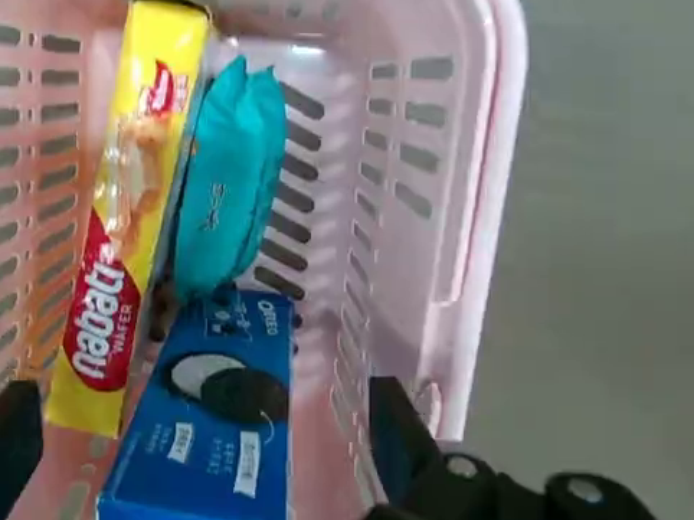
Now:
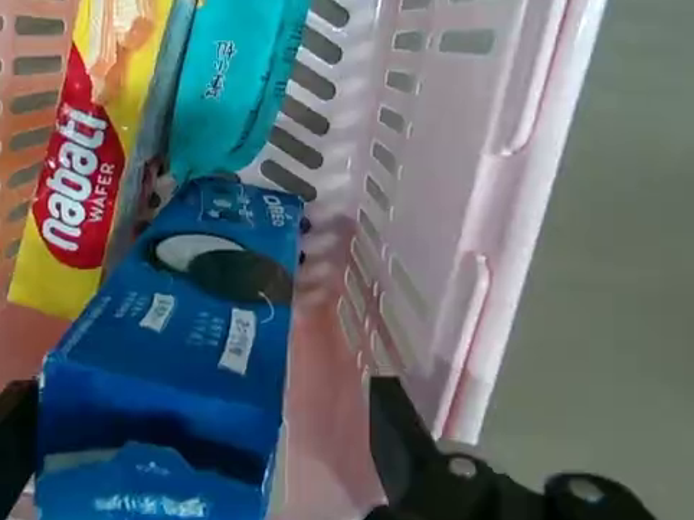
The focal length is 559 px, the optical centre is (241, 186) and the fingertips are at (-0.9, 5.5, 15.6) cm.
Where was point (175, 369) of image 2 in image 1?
[199, 498]
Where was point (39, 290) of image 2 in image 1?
[72, 412]
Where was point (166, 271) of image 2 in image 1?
[182, 398]
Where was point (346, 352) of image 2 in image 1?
[339, 437]
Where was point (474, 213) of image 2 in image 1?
[426, 348]
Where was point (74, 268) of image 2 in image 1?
[101, 392]
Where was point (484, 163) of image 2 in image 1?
[431, 309]
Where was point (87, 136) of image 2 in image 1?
[108, 284]
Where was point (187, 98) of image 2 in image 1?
[188, 229]
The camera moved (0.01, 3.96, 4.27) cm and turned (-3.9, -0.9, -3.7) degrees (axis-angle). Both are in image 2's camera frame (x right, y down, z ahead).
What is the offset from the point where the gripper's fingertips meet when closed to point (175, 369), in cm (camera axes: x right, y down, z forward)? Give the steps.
In image 1: (199, 498)
Lens distortion: small
Corrected for the turn = (199, 498) rotated by (3.9, 0.9, 3.7) degrees = (191, 447)
Shift in y = 447 - 369 = 78 px
Pixels from centre = 447 - 186 = 261 px
Depth = (focal length * move down - pixels from centre * move ahead) / shift = (559 * 3.96 - 261 * 4.27) / 78 = (2213.64 - 1114.47) / 78 = 1099.17 / 78 = 14.1 cm
Right of the camera = (x - centre x) * depth / focal length = (175 - 241) * 14.1 / 559 = -1.7 cm
Down from the camera = (y - centre y) * depth / focal length = (369 - 186) * 14.1 / 559 = 4.6 cm
From the fingertips = (right, down, depth) - fingertips = (-1.7, 4.6, 14.1) - (-0.9, 5.5, 15.6) = (-0.8, -0.9, -1.5) cm
Would closing now pinch that exact spot? yes
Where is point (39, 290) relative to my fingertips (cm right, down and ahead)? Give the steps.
In image 1: (72, 412)
Lens distortion: small
Corrected for the turn = (72, 412) rotated by (3.9, 0.9, 3.7) degrees = (73, 357)
Shift in y = 357 - 290 = 67 px
Pixels from centre = 357 - 186 = 171 px
Depth = (focal length * move down - pixels from centre * move ahead) / shift = (559 * 3.96 - 171 * 4.27) / 67 = (2213.64 - 730.17) / 67 = 1483.47 / 67 = 22.1 cm
Right of the camera = (x - centre x) * depth / focal length = (39 - 241) * 22.1 / 559 = -8.0 cm
Down from the camera = (y - centre y) * depth / focal length = (290 - 186) * 22.1 / 559 = 4.1 cm
From the fingertips = (right, down, depth) - fingertips = (-8.0, 4.1, 22.1) - (-0.9, 5.5, 15.6) = (-7.1, -1.4, 6.5) cm
Would closing now pinch that exact spot? no
